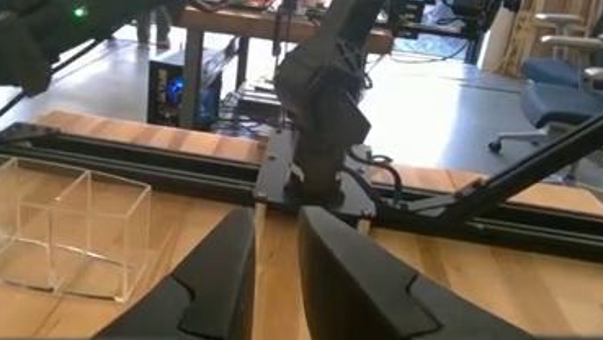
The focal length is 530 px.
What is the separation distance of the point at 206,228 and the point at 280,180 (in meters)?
0.104

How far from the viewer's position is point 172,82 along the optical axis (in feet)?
7.610

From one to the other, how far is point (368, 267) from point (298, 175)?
0.502 metres

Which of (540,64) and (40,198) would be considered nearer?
(40,198)

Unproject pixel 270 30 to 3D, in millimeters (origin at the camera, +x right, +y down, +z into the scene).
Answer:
(-104, -461, 1722)

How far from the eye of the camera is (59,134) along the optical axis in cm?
61.9

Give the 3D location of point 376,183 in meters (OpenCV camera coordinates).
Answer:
(0.082, 0.014, 0.612)

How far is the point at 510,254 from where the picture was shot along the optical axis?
22.32 inches

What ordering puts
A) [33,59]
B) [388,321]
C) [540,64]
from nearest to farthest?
[388,321] → [33,59] → [540,64]

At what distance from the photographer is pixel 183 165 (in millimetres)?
614

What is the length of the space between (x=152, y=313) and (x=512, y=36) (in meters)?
4.665

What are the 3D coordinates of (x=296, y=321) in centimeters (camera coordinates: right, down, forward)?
(-0.5, 11.7, 42.3)

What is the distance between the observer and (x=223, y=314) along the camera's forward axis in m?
0.064

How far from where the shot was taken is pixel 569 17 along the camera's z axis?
3.164 m

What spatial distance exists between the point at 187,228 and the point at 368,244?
44.9 centimetres

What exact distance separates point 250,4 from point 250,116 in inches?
36.69

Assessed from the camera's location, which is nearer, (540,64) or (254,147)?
(254,147)

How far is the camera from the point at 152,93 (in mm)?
2362

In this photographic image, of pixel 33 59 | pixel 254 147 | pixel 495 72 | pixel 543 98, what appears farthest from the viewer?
pixel 495 72

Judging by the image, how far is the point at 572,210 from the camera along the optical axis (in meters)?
0.640

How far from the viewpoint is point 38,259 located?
434 millimetres

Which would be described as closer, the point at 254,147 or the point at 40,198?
the point at 40,198

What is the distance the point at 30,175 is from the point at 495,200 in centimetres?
49.3
